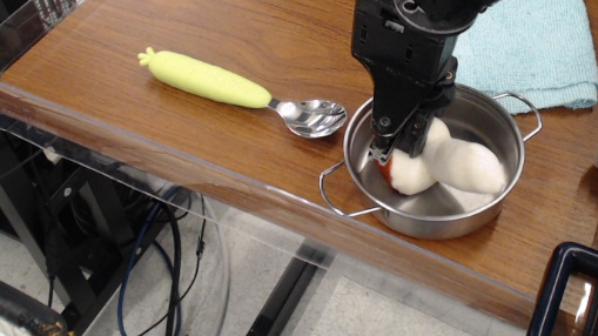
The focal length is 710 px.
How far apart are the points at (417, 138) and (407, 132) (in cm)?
0.6
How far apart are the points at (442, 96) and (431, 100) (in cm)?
0.9
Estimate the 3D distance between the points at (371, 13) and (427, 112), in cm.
6.1
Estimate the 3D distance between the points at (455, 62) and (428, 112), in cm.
3.6
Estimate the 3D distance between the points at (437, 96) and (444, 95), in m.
0.005
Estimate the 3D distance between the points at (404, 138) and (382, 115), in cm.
5.7
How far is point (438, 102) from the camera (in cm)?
40.7
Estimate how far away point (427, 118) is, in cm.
35.9
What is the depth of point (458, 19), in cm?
31.9
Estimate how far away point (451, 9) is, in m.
0.310
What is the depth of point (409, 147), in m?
0.396
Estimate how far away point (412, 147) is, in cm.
38.1
